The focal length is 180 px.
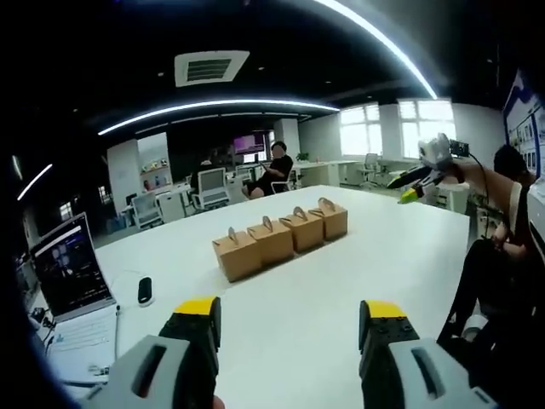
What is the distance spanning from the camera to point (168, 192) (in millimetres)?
2658

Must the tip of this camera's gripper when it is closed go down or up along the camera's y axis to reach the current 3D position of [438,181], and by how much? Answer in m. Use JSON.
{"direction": "up", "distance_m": 0.134}

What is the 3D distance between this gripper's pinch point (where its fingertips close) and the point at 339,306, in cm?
23.8

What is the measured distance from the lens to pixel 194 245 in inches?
24.27

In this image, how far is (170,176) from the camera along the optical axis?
3.209m

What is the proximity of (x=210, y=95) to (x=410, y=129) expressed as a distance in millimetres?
4724

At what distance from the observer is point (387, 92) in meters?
3.272

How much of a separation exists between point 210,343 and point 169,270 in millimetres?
523

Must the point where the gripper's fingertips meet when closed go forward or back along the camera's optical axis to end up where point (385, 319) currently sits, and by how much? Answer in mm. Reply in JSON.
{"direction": "back", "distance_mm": 49}

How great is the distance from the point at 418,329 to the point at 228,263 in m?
0.417

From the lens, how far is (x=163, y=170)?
306.7 cm

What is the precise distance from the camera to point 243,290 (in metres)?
0.375

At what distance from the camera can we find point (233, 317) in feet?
0.990

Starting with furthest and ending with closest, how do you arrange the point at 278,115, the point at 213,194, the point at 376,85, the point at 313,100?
the point at 278,115
the point at 313,100
the point at 376,85
the point at 213,194

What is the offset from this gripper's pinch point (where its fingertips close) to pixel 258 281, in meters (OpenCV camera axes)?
(-0.062, 0.097, 0.281)

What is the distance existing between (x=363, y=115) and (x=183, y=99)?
4691 mm

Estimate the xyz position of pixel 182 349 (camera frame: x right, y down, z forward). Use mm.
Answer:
(-42, 53, 50)

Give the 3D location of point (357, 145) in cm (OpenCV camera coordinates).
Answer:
(217.0, -224.5, 484.2)

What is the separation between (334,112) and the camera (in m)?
5.025

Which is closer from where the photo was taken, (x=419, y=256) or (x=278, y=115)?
(x=419, y=256)

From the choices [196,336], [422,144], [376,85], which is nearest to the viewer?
[196,336]

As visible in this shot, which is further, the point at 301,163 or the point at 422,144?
the point at 301,163

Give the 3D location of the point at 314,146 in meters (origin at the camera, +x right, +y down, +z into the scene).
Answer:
(1.041, -2.635, 6.070)

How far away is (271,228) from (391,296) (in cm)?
33.1

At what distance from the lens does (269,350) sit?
229mm

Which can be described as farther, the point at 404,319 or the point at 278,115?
the point at 278,115

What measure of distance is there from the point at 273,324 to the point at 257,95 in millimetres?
4324
